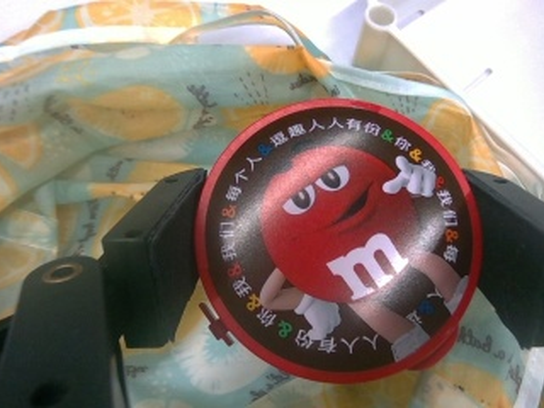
What depth would a depth sensor at the camera report for pixel x=141, y=383? -> By my estimate, pixel x=141, y=383 is 157 mm from the camera.
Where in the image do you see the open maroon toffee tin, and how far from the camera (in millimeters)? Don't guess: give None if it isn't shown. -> None
Where in the image do you see the round red-rimmed tin, and how far from the camera (in millimeters)? Don't guess: give None if it isn't shown. -> x=339, y=247, 86 mm
